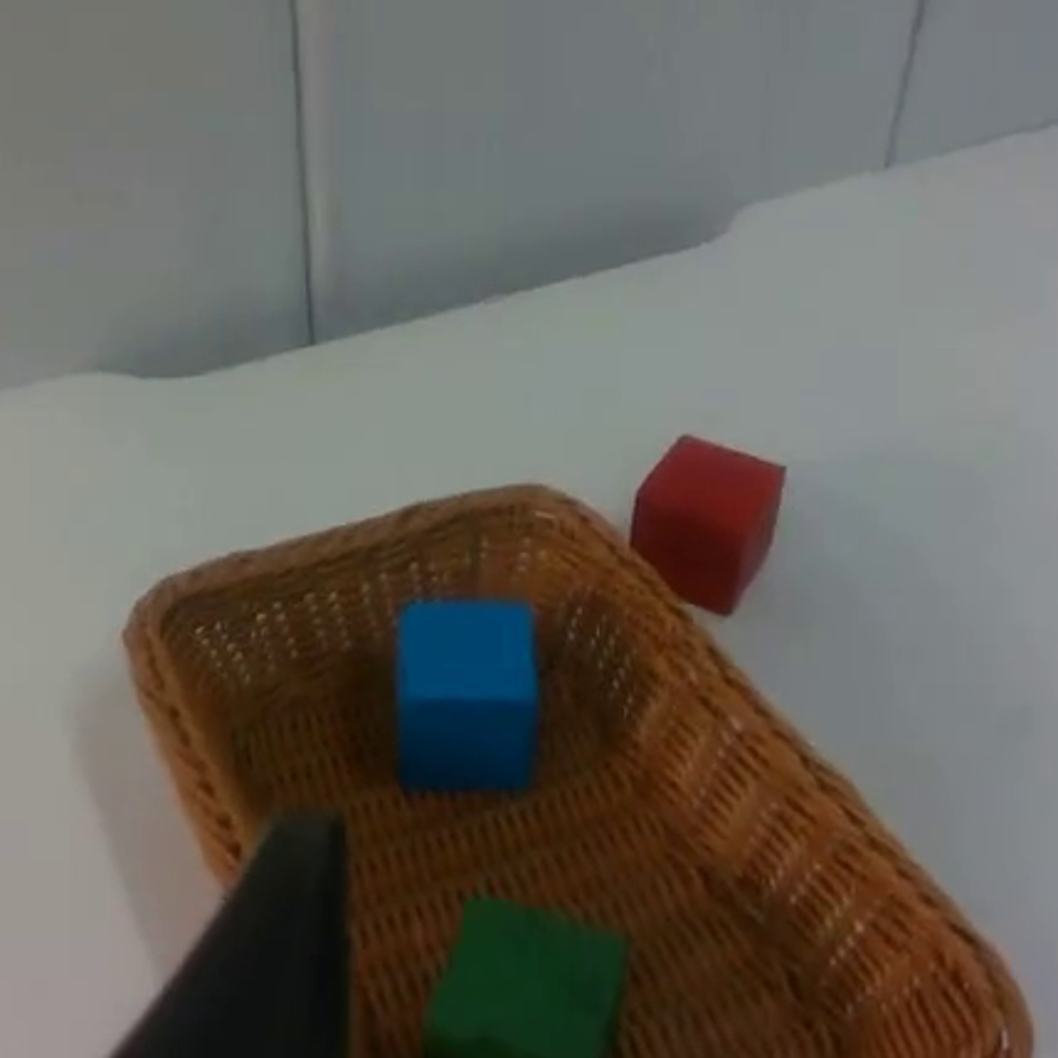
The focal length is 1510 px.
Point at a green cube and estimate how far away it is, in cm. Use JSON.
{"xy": [533, 982], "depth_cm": 43.3}
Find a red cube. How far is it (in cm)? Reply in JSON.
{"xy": [704, 516], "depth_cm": 62.4}
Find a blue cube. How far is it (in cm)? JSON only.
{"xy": [469, 662], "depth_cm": 53.9}
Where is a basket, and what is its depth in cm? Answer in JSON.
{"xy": [681, 822], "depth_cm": 54.3}
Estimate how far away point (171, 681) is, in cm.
52.8
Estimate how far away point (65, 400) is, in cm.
78.5
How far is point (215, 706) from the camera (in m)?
0.574
